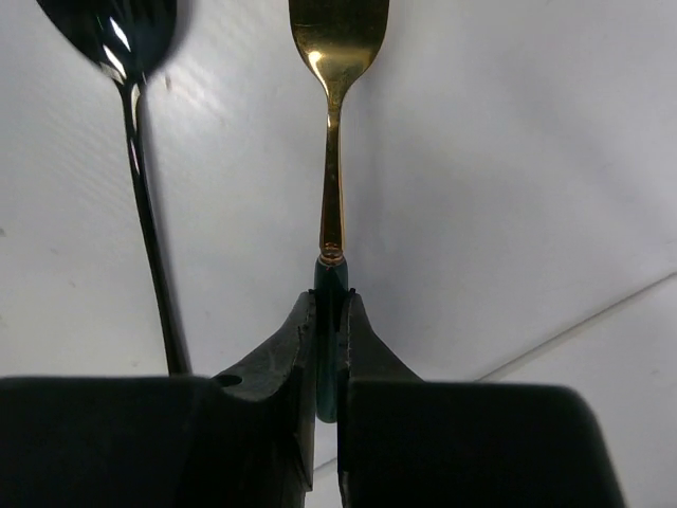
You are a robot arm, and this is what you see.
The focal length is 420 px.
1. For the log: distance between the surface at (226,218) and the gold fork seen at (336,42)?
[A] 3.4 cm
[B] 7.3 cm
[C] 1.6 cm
[B]
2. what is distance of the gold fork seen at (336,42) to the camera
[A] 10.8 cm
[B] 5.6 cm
[A]
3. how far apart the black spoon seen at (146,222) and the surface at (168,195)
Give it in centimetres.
1.3 cm
